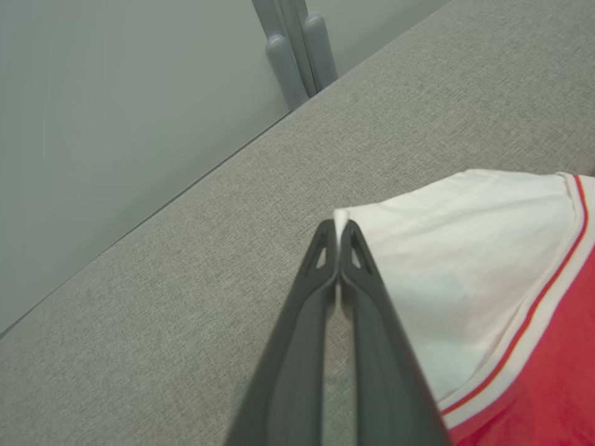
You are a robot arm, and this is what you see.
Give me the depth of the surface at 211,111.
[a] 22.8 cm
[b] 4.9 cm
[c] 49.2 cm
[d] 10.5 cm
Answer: c
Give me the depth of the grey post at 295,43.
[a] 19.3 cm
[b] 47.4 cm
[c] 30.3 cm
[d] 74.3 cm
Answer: b
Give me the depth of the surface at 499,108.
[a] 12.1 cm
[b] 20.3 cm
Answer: b
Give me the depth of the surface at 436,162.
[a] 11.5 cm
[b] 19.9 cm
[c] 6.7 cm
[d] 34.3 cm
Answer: b
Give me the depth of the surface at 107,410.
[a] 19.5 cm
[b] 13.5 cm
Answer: a
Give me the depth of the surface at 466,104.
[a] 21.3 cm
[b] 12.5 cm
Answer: a
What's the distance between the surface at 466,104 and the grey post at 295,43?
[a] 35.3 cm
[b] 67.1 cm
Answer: a
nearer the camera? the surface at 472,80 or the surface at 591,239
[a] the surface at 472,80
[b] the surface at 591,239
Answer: b
